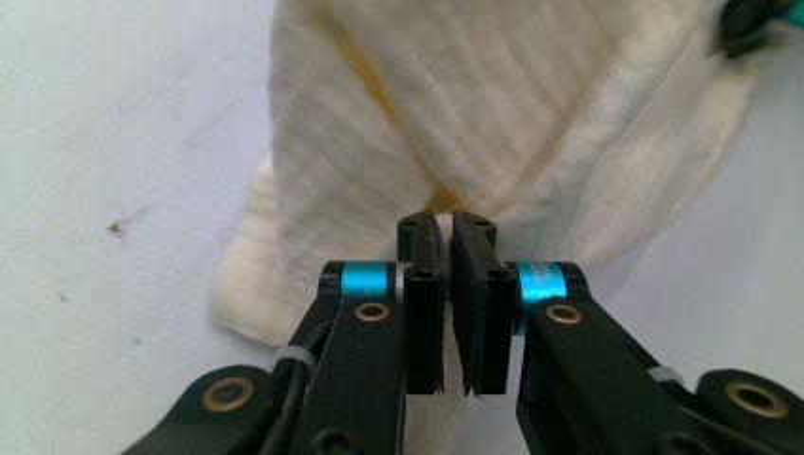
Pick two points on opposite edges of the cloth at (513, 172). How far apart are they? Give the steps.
Real span ≈ 17.3 cm
Opposite edges: (258, 172), (710, 172)
Span in the image = 710 − 258 = 452 px
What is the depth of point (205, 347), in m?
0.127
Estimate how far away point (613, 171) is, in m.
0.136
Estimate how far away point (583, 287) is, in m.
0.079
